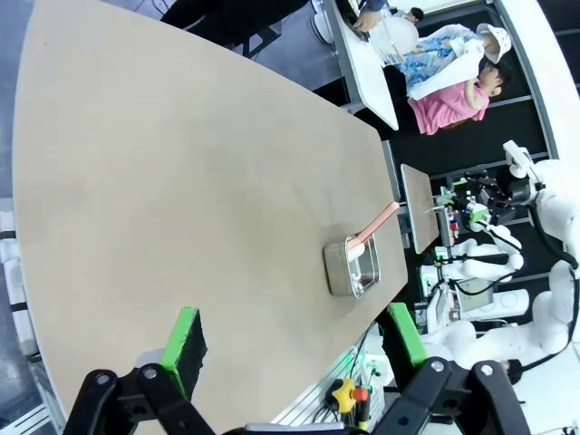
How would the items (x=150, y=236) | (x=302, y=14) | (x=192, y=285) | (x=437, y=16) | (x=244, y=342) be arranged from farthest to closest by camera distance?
(x=437, y=16) → (x=302, y=14) → (x=244, y=342) → (x=192, y=285) → (x=150, y=236)

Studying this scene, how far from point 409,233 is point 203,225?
6.706ft

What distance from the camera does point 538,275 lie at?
11.219ft

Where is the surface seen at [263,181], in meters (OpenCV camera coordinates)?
(-0.042, -0.065, 0.523)

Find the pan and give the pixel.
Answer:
(354,267)

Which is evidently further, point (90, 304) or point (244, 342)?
point (244, 342)

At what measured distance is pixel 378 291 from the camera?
0.89 metres

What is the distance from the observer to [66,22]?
0.833 feet

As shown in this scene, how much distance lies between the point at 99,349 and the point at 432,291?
2186mm

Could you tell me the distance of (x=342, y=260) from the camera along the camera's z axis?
61.4 cm

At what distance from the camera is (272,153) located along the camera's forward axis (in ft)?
1.83

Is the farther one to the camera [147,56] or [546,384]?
[546,384]

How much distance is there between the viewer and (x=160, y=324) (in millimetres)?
320

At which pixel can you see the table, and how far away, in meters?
(180, 180), 0.381 meters

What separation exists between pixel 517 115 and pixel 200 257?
14.915 ft

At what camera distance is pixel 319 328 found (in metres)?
0.59

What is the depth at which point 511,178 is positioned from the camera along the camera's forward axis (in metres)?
0.58

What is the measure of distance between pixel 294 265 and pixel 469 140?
4.27m

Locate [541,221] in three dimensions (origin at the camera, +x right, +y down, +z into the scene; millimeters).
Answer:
(594, -2, 615)
